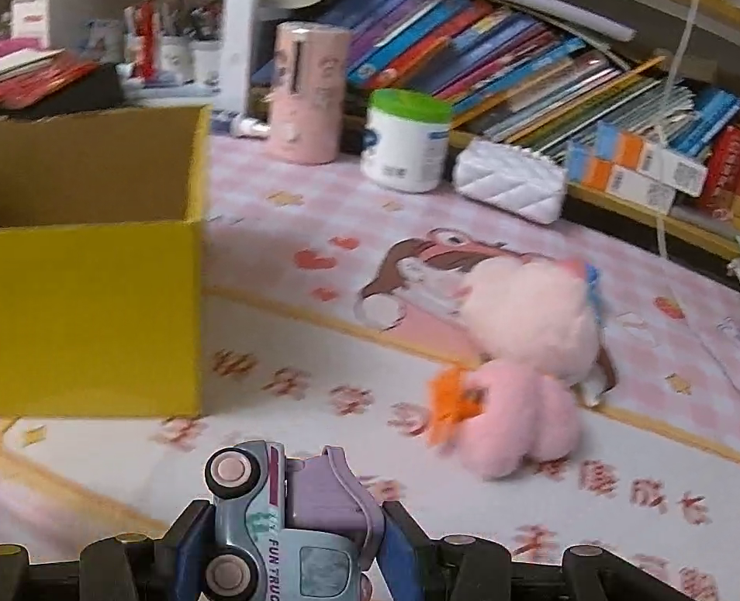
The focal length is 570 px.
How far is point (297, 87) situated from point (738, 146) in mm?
578

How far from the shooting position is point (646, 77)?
66.1 cm

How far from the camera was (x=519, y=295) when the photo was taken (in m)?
0.36

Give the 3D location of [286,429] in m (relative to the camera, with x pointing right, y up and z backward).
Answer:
(-0.046, -0.072, -0.315)

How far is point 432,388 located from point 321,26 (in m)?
0.48

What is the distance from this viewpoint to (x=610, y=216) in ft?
2.27

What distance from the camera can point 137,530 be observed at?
240 millimetres

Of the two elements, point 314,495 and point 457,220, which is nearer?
point 314,495

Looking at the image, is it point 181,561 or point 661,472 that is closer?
point 181,561

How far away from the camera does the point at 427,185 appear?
649 millimetres

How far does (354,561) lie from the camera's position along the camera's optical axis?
124 mm

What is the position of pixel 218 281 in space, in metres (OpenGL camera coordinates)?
(-0.114, 0.016, -0.429)

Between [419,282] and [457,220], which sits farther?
[457,220]

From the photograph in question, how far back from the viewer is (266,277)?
1.465 ft

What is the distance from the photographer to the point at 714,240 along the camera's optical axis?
2.167 feet

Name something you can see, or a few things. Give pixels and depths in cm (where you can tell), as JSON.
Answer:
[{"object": "white quilted purse", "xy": [510, 181], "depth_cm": 62.3}, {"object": "box", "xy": [1, 294], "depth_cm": 23.4}, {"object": "pink cylinder", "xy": [309, 88], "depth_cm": 62.7}, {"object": "small blue toy truck", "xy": [284, 577], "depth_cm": 11.6}, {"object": "pink checked table", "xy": [662, 294], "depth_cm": 57.5}, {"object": "pink plush toy", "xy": [520, 357]}]

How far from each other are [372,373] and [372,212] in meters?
0.25

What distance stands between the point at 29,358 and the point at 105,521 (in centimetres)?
9.3
